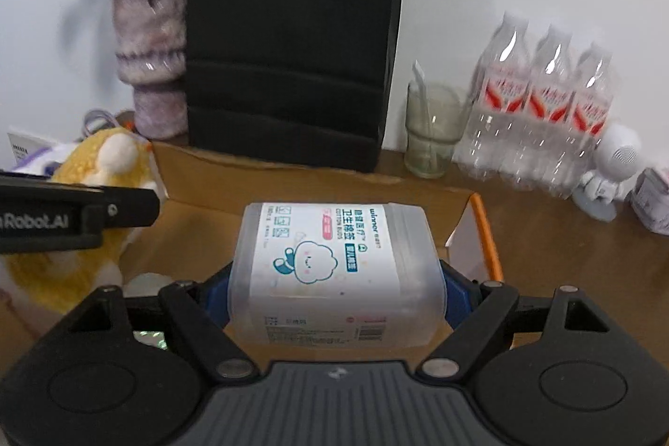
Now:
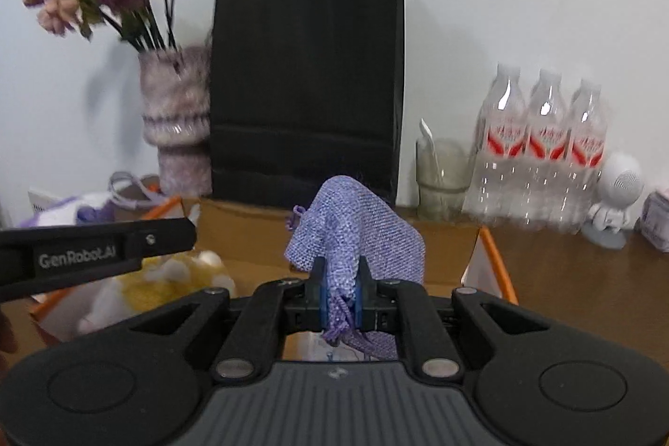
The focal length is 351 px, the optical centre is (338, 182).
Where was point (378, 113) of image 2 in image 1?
[368, 56]
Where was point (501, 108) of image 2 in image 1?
[502, 59]
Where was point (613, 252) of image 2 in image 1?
[602, 224]
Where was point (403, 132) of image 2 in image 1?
[394, 74]
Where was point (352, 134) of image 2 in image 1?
[339, 76]
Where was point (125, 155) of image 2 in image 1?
[101, 91]
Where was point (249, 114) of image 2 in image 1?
[228, 50]
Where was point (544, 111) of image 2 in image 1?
[548, 70]
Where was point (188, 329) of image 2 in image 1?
on the gripper
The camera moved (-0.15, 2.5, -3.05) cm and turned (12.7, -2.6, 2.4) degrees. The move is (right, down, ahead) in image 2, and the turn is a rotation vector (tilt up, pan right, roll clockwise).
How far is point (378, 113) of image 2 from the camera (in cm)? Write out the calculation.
In image 1: (368, 56)
Lens distortion: too large to triangulate
Estimated depth ≈ 38.9 cm
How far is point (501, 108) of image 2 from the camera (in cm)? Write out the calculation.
In image 1: (502, 59)
Lens distortion: too large to triangulate
Estimated depth ≈ 41.6 cm
